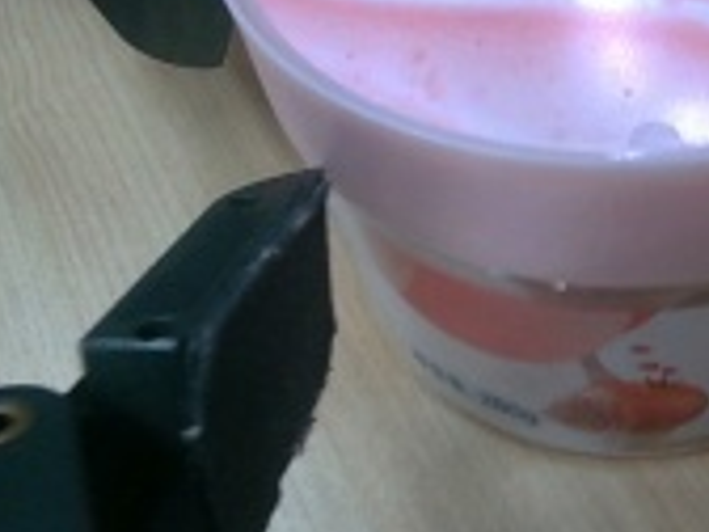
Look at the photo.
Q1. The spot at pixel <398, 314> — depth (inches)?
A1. The spot at pixel <398, 314> sits about 4.7 in away.

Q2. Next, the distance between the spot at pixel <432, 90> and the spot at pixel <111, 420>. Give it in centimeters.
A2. It comes to 4.0 cm.

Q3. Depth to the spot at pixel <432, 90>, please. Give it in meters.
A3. Its depth is about 0.086 m.

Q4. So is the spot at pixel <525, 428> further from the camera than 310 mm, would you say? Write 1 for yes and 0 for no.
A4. 0

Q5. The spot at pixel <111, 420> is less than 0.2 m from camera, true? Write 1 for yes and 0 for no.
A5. 1

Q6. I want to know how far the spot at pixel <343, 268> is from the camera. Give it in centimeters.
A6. It's 16.1 cm away.

